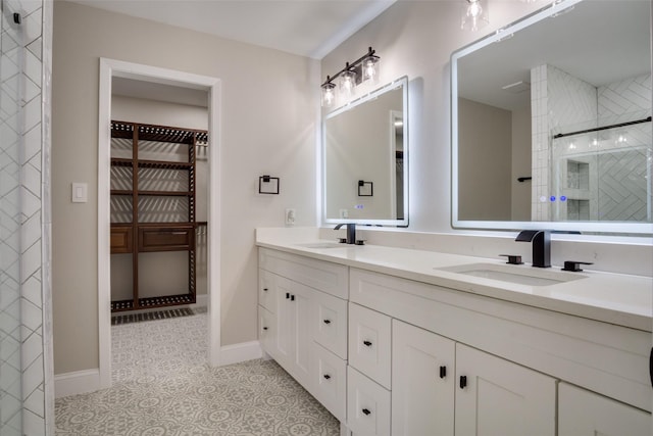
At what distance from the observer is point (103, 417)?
189cm

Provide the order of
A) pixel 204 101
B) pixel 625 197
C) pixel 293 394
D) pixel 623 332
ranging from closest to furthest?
pixel 623 332, pixel 625 197, pixel 293 394, pixel 204 101

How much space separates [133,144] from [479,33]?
339 centimetres

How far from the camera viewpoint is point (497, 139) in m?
1.57

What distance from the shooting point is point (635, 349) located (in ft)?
2.28

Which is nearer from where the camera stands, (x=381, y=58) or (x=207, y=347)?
(x=381, y=58)

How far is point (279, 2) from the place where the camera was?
2.16 m

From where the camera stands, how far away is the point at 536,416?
85 centimetres

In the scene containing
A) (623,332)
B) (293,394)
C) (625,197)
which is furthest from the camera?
(293,394)

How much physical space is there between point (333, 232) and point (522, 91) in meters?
1.59

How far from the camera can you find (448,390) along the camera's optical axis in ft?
3.54

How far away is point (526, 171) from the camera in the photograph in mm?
1451

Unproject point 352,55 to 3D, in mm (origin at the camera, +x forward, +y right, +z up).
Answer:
(2520, 185, 1155)

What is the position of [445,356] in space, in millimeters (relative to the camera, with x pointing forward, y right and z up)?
(1089, 366, -427)

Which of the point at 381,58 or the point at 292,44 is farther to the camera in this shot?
the point at 292,44

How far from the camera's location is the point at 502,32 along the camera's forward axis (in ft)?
5.04

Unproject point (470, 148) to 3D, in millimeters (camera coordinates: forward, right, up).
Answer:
(1691, 690, 332)

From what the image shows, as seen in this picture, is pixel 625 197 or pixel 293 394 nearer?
pixel 625 197

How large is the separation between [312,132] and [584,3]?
193cm

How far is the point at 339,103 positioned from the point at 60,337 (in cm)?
237

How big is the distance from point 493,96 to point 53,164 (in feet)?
7.95

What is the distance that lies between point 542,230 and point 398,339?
692 millimetres

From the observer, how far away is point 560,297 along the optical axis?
810mm
